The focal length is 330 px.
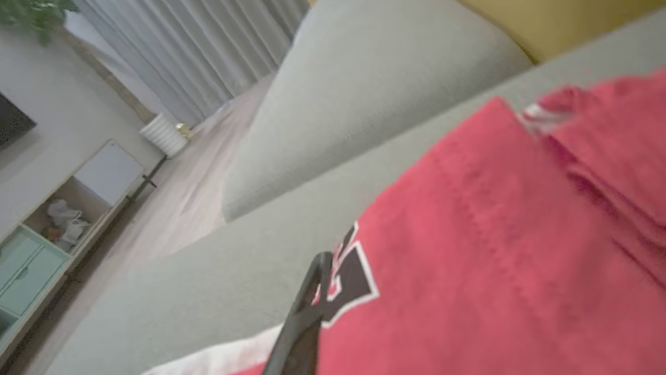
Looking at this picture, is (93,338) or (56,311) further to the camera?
(56,311)

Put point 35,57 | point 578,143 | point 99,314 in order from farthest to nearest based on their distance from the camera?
point 35,57, point 99,314, point 578,143

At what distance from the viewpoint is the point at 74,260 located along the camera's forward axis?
77.80 inches

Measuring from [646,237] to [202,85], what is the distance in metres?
4.20

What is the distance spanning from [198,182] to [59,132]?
1447mm

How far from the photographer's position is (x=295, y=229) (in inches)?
11.79

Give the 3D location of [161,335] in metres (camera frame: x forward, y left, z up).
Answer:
(0.292, 0.162, -0.138)

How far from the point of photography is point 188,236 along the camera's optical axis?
5.115ft

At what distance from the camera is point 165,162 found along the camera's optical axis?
3.42 metres

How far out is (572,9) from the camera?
1.262ft

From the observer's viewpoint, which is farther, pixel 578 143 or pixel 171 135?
pixel 171 135

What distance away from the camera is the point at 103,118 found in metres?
3.07

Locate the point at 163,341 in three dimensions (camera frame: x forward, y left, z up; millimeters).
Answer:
(282, 154, -139)

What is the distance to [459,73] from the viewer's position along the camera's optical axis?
463 millimetres

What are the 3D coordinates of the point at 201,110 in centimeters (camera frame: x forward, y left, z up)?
(399.9, 152.9, 88.7)

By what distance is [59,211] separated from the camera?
7.402ft

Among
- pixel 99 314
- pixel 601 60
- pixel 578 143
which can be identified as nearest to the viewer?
pixel 578 143

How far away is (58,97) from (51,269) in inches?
65.27

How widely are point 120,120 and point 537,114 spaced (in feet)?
12.37

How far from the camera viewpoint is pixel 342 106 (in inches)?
21.62

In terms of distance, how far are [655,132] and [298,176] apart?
453 millimetres

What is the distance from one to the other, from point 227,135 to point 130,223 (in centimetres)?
98.6

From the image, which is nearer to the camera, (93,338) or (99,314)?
(93,338)
